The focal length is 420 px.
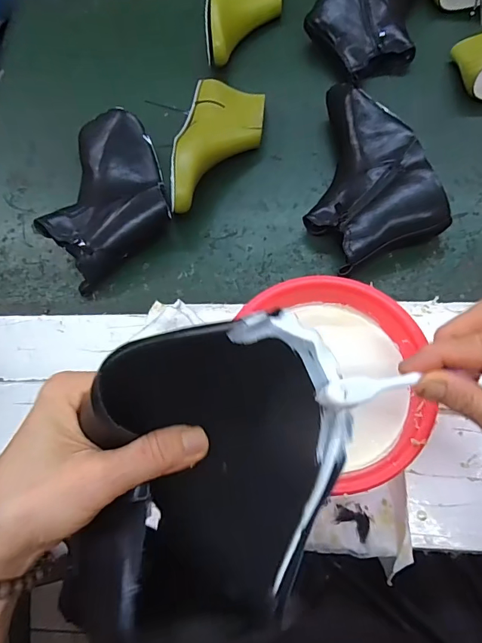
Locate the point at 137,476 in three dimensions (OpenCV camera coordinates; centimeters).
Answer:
(-5.3, 7.9, 21.4)

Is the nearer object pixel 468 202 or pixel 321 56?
pixel 468 202

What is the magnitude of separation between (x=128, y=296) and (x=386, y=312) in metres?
0.321

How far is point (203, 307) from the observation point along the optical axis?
1.600 feet

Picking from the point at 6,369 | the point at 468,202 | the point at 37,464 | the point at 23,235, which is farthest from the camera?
the point at 23,235

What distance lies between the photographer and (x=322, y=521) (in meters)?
0.392

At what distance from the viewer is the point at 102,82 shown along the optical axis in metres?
0.706

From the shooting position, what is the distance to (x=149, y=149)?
1.999 ft

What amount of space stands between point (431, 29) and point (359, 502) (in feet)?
2.397

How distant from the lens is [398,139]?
520mm

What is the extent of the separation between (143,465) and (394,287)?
39.7 centimetres

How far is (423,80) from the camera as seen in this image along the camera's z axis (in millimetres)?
645

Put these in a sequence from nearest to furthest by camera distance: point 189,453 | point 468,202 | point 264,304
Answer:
point 189,453 < point 264,304 < point 468,202

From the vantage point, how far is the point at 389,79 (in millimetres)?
657

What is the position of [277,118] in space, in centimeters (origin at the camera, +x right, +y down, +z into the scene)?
(5.5, -30.3, 62.5)

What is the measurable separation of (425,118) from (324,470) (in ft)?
1.938

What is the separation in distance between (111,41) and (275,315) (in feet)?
2.454

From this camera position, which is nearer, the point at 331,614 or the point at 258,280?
the point at 331,614

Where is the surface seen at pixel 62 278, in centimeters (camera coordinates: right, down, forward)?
(-24.4, -5.9, 57.3)

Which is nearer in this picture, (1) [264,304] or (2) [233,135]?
(1) [264,304]

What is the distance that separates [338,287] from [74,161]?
47.9 centimetres

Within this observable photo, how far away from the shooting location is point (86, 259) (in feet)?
1.743

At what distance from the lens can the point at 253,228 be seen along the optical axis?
1.861 ft
